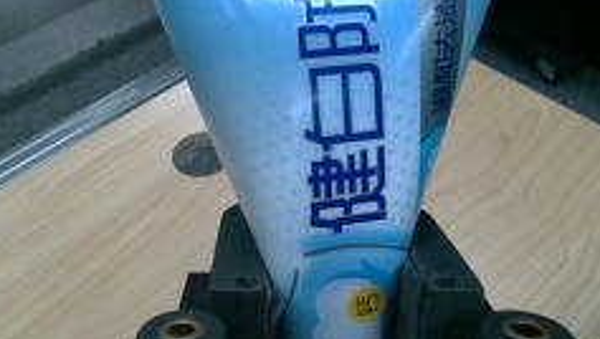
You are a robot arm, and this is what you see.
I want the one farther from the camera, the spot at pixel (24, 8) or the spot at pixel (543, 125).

the spot at pixel (24, 8)

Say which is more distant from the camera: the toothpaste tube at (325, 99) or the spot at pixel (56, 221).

the spot at pixel (56, 221)

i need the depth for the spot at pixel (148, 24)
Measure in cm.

159.8 centimetres

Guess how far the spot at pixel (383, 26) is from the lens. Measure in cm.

7.6 centimetres

